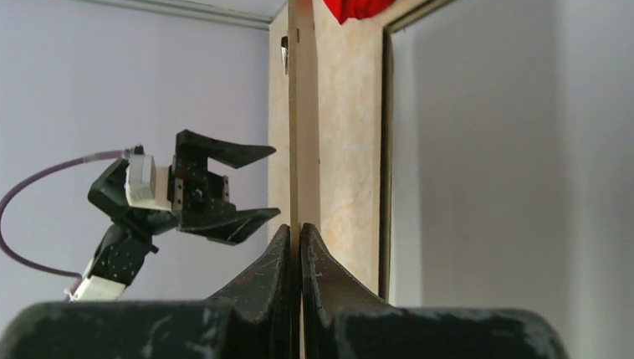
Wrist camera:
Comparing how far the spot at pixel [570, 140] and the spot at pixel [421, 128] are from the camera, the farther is the spot at pixel [421, 128].
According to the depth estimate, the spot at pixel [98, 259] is 47.6 cm from the camera.
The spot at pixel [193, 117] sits 91.9 cm from the camera.
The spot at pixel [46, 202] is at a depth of 79.5 cm.
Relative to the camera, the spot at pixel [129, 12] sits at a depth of 85.3 cm.
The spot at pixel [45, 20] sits 78.4 cm from the camera.
